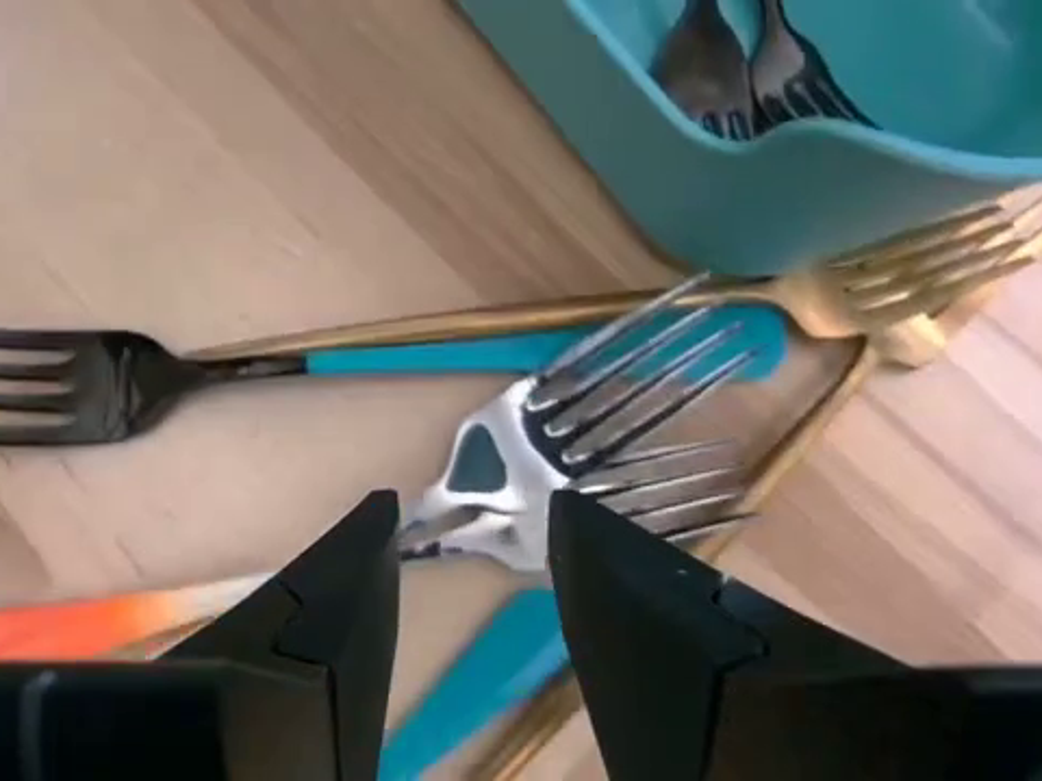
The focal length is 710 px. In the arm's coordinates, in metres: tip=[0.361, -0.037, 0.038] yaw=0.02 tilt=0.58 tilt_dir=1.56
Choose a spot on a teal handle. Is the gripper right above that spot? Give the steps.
Teal handle: at (513, 660)
Spot straight below the gripper: (464, 525)
Offset right in the picture ≈ 0.010 m
Offset up in the picture ≈ -0.027 m
Picture right, in the arm's axes = (cos(yaw), sin(yaw)) = (cos(0.02), sin(0.02)) = (1.000, 0.020)
Picture up, in the arm's axes = (-sin(yaw), cos(yaw)) = (-0.020, 1.000)
Move = offset right × picture right + offset up × picture up = 0.010 × (1.000, 0.020) + (-0.027) × (-0.020, 1.000) = (0.011, -0.027) m
New position = tip + move = (0.361, -0.037) + (0.011, -0.027) = (0.372, -0.064) m
Distance to move = √(0.011² + (-0.027)²) = 0.029 m
Lined up (within 0.02 m)? 0.029 ≥ 0.02, so no
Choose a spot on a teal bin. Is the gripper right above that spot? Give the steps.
Teal bin: at (984, 77)
Spot straight below the gripper: (464, 525)
Offset right in the picture ≈ 0.135 m
Offset up in the picture ≈ 0.113 m
Picture right, in the arm's axes = (cos(yaw), sin(yaw)) = (cos(0.02), sin(0.02)) = (1.000, 0.020)
Picture up, in the arm's axes = (-sin(yaw), cos(yaw)) = (-0.020, 1.000)
Move = offset right × picture right + offset up × picture up = 0.135 × (1.000, 0.020) + 0.113 × (-0.020, 1.000) = (0.133, 0.116) m
New position = tip + move = (0.361, -0.037) + (0.133, 0.116) = (0.494, 0.079) m
Distance to move = √(0.133² + 0.116²) = 0.176 m
Lined up (within 0.02 m)? 0.176 ≥ 0.02, so no
